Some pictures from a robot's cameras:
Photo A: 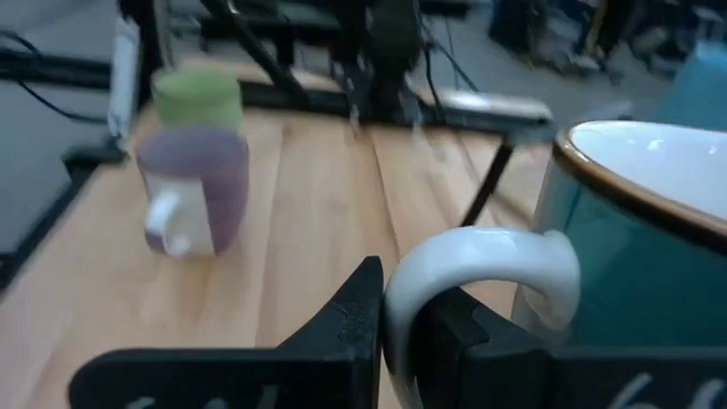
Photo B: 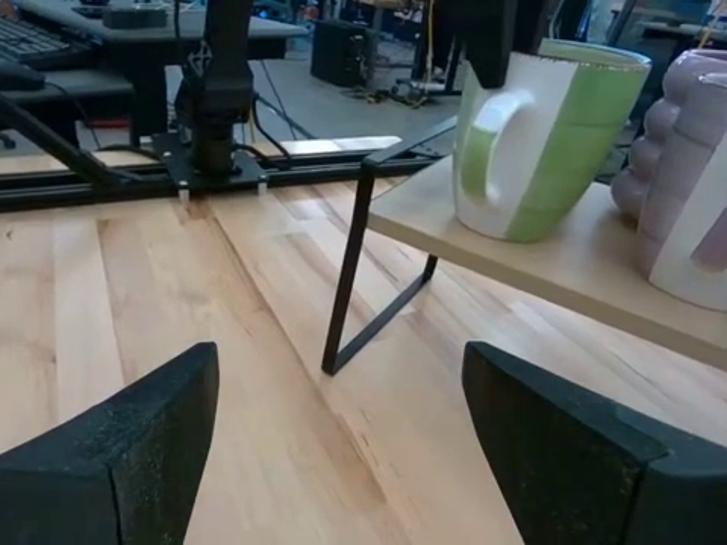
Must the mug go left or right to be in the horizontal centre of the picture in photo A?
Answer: right
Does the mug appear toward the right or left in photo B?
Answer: right
